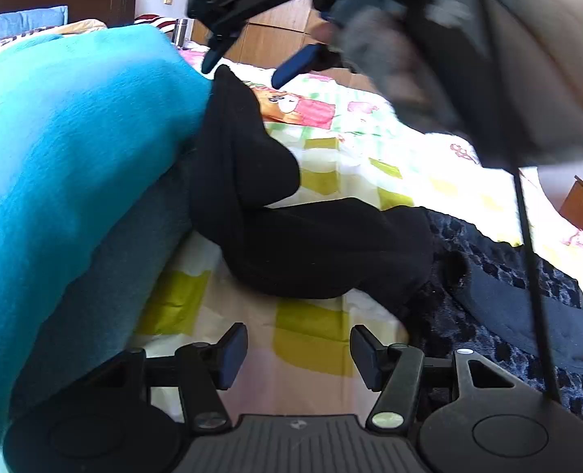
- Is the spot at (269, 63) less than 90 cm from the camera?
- no
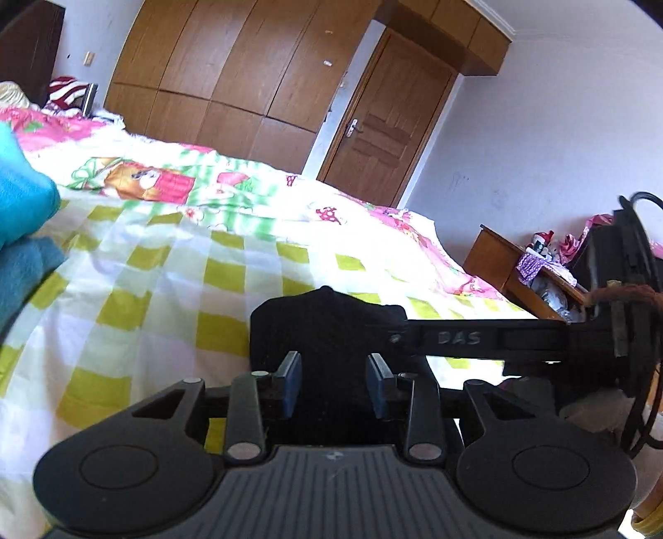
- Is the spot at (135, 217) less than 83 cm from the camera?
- yes
